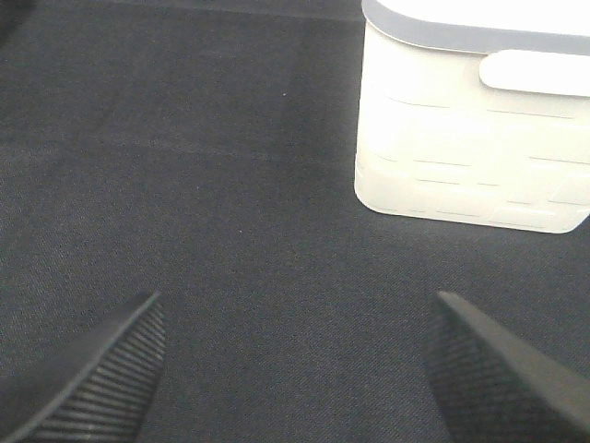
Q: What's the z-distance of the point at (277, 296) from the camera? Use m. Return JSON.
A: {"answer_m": 0.393}
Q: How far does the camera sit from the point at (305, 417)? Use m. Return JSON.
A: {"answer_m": 0.332}
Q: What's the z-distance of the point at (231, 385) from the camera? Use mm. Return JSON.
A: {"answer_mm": 345}
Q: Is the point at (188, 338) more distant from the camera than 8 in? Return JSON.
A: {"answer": true}
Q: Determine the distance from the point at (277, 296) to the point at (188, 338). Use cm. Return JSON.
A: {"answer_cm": 7.9}
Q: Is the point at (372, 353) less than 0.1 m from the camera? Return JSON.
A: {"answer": false}
